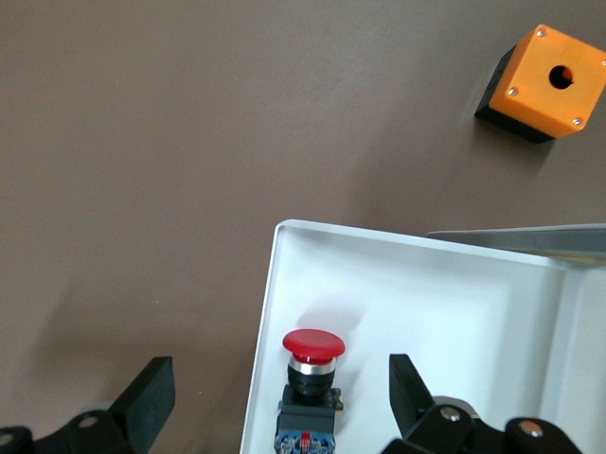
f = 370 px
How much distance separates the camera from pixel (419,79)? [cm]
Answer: Approx. 38.9 cm.
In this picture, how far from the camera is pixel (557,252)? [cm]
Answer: Approx. 18.7 cm.
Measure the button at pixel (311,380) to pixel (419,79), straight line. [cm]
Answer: Approx. 32.6 cm.
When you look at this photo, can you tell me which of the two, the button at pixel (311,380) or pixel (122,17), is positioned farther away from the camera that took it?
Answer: Pixel (122,17).
